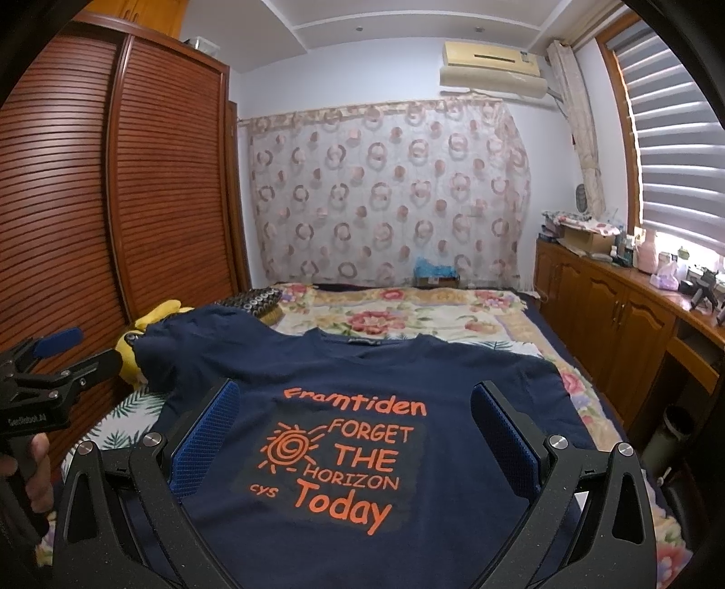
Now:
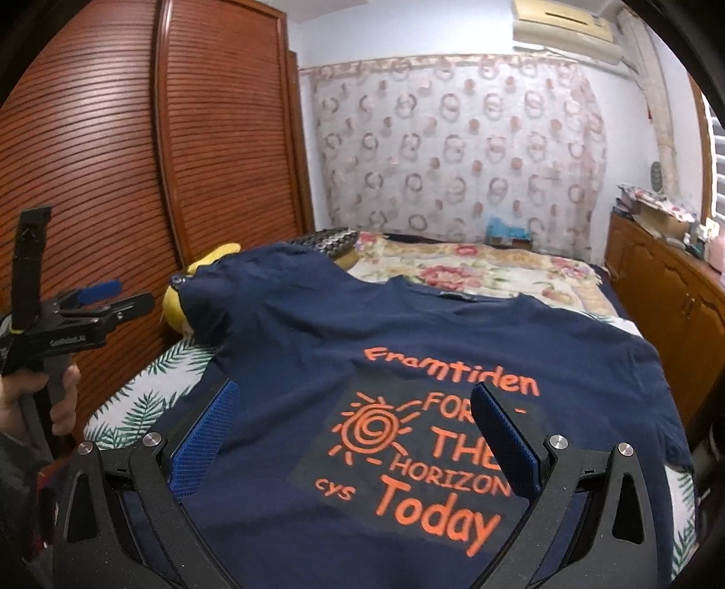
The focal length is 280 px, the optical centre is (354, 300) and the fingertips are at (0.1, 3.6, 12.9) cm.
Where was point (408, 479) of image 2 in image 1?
[318, 481]
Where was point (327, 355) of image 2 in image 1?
[255, 396]
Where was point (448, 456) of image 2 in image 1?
[348, 464]
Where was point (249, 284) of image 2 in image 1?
[190, 341]
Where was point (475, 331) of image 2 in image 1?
[375, 369]
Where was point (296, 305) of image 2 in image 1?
[228, 357]
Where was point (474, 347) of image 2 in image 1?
[373, 382]
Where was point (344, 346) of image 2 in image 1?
[268, 389]
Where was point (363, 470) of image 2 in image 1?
[283, 476]
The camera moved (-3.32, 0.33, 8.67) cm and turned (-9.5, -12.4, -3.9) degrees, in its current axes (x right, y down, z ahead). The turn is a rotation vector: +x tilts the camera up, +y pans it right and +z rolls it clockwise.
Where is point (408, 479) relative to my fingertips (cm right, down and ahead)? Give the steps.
Same point in image 1: (318, 481)
Lens distortion: too large to triangulate
Depth ≈ 17.4 cm
Right of the camera ≈ 4.0 cm
Down from the camera ≈ 13.2 cm
From the fingertips = (right, down, depth) - fingertips = (4.0, 13.2, 17.4) - (0.1, 3.6, 12.9) = (3.9, 9.6, 4.5) cm
If I closed now, would that point be between the fingertips? no
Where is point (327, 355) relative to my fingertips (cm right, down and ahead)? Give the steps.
Same point in image 1: (255, 396)
Lens distortion: too large to triangulate
Depth ≈ 30.4 cm
Right of the camera = (x - centre x) × depth / focal length = (327 - 354) × 30.4 / 280 = -2.9 cm
Down from the camera = (y - centre y) × depth / focal length = (355 - 300) × 30.4 / 280 = 6.0 cm
From the fingertips = (right, down, depth) - fingertips = (-2.9, 6.0, 30.4) - (0.1, 3.6, 12.9) = (-3.0, 2.4, 17.5) cm
If I closed now, would that point be between the fingertips? no
